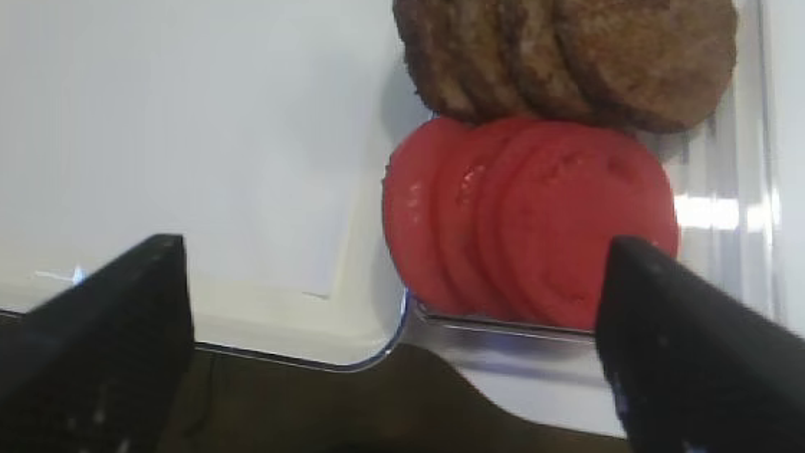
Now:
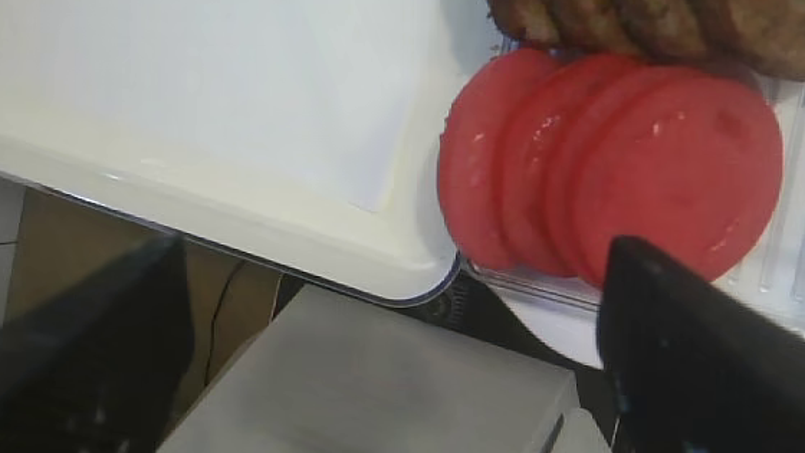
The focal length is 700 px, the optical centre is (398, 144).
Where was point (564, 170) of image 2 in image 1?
[489, 207]
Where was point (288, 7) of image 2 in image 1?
[251, 136]
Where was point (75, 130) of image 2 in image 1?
[48, 265]
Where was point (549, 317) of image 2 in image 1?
[501, 380]
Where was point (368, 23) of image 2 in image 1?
[321, 140]
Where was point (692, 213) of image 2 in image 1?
[605, 247]
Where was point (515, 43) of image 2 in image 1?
[437, 116]
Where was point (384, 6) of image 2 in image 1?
[334, 125]
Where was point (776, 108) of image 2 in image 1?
[664, 164]
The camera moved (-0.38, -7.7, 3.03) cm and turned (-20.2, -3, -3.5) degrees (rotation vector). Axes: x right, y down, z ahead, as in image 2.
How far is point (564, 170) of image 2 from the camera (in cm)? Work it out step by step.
In image 1: (489, 207)
Lens distortion: small
With the camera's turn undone = (489, 207) rotated by (20.2, 3, 3.5) degrees = (534, -38)
Disparity in y = -38 - 170 = -208 px
Pixels from centre = -38 - 144 = -182 px
Depth = (focal length * move down - pixels from centre * move ahead) / disparity = (700 * (-7.7) - (-182) * 3.03) / (-208) = (-5390 - (-551.46)) / (-208) = -4838.54 / (-208) = 23.3 cm
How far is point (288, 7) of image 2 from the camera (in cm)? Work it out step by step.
In image 1: (251, 136)
Lens distortion: small
With the camera's turn undone = (251, 136) rotated by (20.2, 3, 3.5) degrees = (289, -130)
Disparity in y = -130 - 7 = -137 px
Pixels from centre = -130 - 144 = -274 px
Depth = (focal length * move down - pixels from centre * move ahead) / disparity = (700 * (-7.7) - (-274) * 3.03) / (-137) = (-5390 - (-830.22)) / (-137) = -4559.78 / (-137) = 33.3 cm
